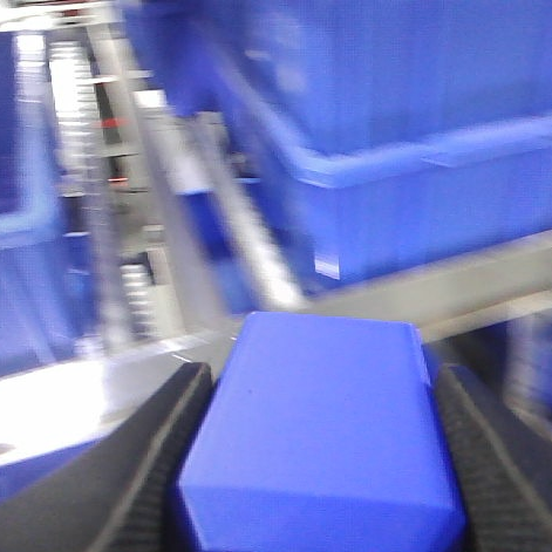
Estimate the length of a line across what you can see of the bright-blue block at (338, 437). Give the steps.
True size ≈ 4.2 cm
Edges: (196, 437), (442, 437)
Size in the image = 442 − 196 = 246 px
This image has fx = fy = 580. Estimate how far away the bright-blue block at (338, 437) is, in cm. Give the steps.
Distance from the camera = focal length × true size ÷ size in the image = 580 × 4.2 ÷ 246 = 9.9 cm
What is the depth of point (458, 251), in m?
0.67
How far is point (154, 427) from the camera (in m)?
0.09
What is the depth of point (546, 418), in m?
1.05
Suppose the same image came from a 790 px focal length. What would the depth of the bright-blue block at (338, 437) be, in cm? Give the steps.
Distance from the camera = focal length × true size ÷ size in the image = 790 × 4.2 ÷ 246 = 13.5 cm
